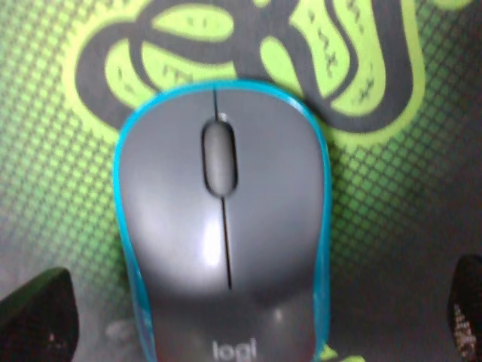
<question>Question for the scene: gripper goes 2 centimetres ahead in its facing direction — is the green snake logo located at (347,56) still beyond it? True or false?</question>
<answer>True.</answer>
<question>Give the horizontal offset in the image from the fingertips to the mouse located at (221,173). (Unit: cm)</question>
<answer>left by 1</answer>
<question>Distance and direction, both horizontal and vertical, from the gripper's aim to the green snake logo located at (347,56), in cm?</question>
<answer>right by 3; up by 6</answer>
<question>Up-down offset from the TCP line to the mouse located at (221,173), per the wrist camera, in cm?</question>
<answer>up by 3</answer>
